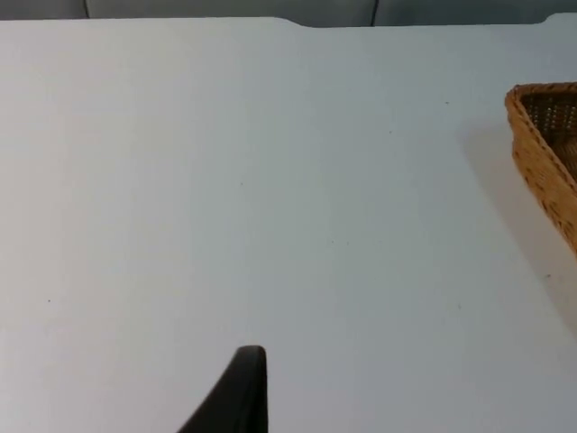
Q1. Depth comparison between the basket at 541,162 and point 244,74: which is farther?
A1. point 244,74

Q2. Would point 273,43 be farther from the viewpoint than point 184,142?
A2. yes

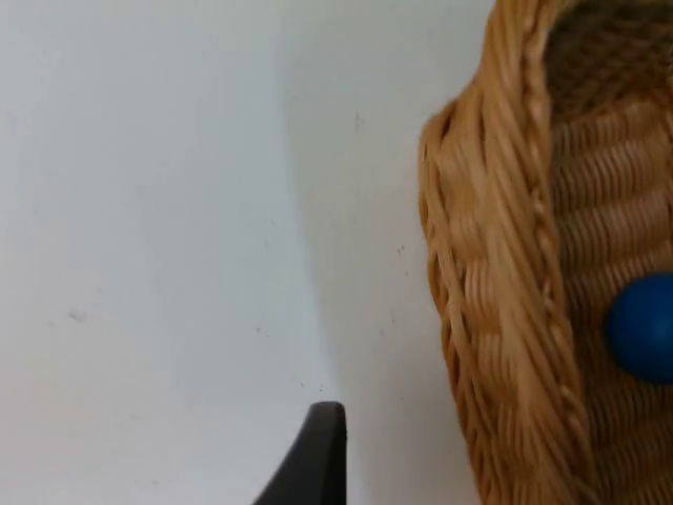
Q3. Depth comparison between point 123,157 and the ball at 645,325: which is farther?
A3. the ball at 645,325

Q4. Would point 577,167 be farther from the viewpoint than point 491,199?
A4. yes

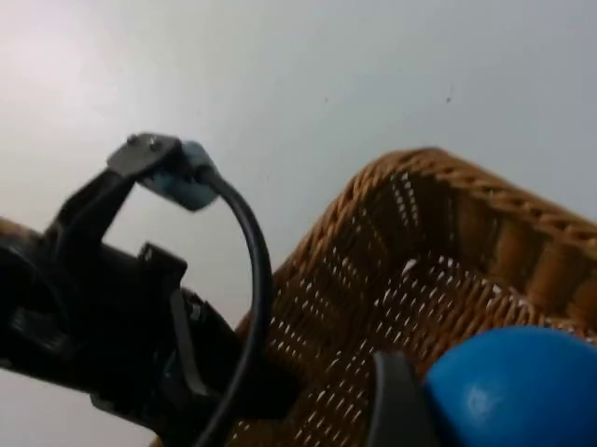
Q5. Depth comparison between point 311,366 and the blue ball at 513,391: which is farther?
A5. point 311,366

Q6. Would point 453,325 be farther from the viewpoint than point 572,54?
A6. no

